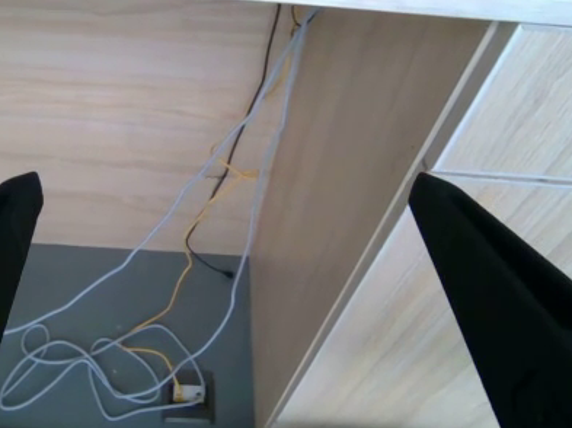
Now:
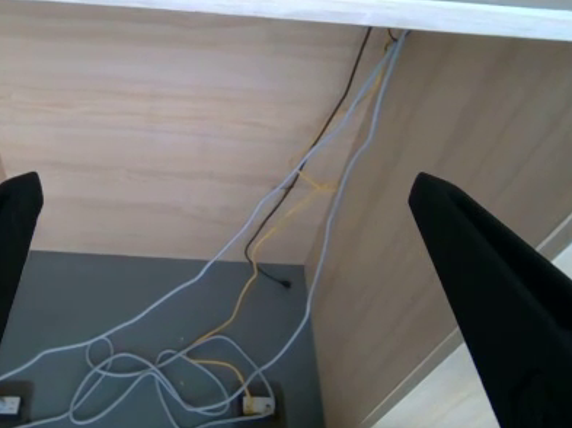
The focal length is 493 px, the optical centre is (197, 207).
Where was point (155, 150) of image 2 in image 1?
[84, 138]
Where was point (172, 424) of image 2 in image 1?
[100, 411]
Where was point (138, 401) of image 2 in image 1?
[69, 388]
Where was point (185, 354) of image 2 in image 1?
[120, 342]
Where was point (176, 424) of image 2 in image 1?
[104, 411]
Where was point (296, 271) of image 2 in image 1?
[234, 261]
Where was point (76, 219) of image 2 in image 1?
hidden
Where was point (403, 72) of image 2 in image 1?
[309, 57]
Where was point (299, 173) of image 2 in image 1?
[225, 162]
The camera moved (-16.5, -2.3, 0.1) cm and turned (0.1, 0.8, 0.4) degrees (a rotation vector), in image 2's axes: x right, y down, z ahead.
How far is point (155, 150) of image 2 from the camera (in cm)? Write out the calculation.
Match in image 1: (84, 138)
Lens distortion: small
With the camera's turn undone = (84, 138) rotated by (-0.1, -0.8, -0.4) degrees = (76, 139)
Shift in x = 76 − 155 = -79 px
Pixels from centre = 76 − 197 = -121 px
Depth = (focal length × move right − pixels from centre × move ahead) / shift = (493 × (-16.5) − (-121) × 0.1) / (-79) = (-8134.5 − (-12.1)) / (-79) = -8122.4 / (-79) = 102.8 cm
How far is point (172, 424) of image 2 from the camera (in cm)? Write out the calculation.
Match in image 1: (100, 411)
Lens distortion: small
With the camera's turn undone = (100, 411) rotated by (-0.1, -0.8, -0.4) degrees = (94, 413)
Shift in x = 94 − 172 = -78 px
Pixels from centre = 94 − 197 = -103 px
Depth = (focal length × move right − pixels from centre × move ahead) / shift = (493 × (-16.5) − (-103) × 0.1) / (-78) = (-8134.5 − (-10.3)) / (-78) = -8124.2 / (-78) = 104.2 cm
